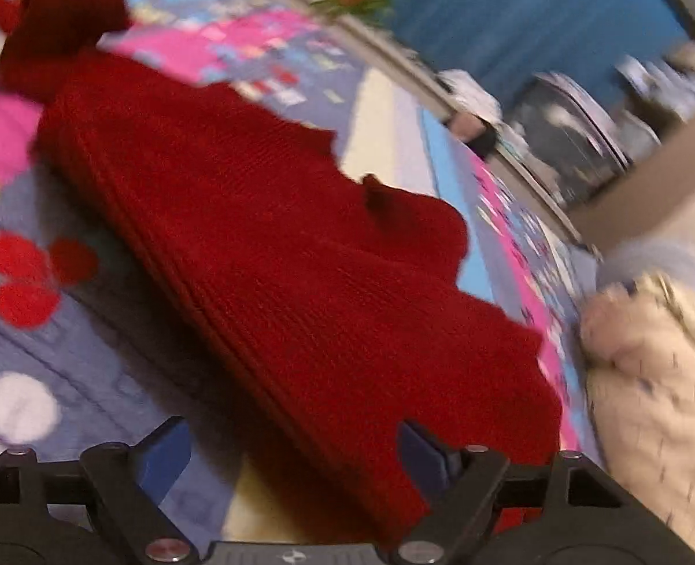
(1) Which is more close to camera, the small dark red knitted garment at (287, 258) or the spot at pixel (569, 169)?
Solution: the small dark red knitted garment at (287, 258)
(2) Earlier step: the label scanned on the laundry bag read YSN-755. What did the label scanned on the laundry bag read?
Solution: The laundry bag's label read YSN-755.
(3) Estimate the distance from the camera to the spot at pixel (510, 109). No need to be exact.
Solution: 7 ft
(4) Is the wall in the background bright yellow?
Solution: No, it's blue.
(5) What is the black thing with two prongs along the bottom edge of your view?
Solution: Your own gripper
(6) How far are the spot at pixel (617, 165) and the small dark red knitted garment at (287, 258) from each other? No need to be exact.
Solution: 7 ft
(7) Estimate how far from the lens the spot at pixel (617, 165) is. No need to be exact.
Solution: 6 ft
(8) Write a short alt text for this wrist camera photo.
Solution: A gripper's two fingers reach toward a knitted item lying on a colourful patterned cloth.
